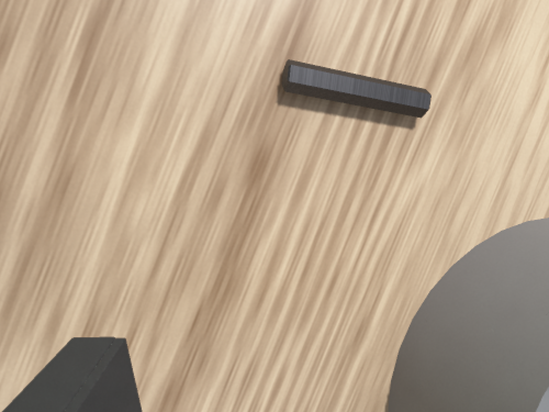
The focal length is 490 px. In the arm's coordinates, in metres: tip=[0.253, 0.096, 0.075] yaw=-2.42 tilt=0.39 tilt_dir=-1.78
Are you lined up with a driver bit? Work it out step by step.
Driver bit: pixel (355, 89)
Spot straight below the gripper: (326, 322)
Gap right in the image ≈ 0.007 m
Gap up in the image ≈ 0.055 m
Image right, in the arm's axes = (cos(yaw), sin(yaw)) = (cos(-2.42), sin(-2.42)) = (-0.751, -0.661)
Image up, in the arm's axes = (-sin(yaw), cos(yaw)) = (0.661, -0.751)
Move = gap right · image right + gap up · image up = 0.007 · (-0.751, -0.661) + 0.055 · (0.661, -0.751) = (0.031, -0.046) m
Goal = tip + move = (0.253, 0.096) + (0.031, -0.046) = (0.284, 0.050) m
Length of the move = √(0.031² + (-0.046)²) = 0.055 m
Lined up (within 0.02 m)? 0.055 ≥ 0.02, so no
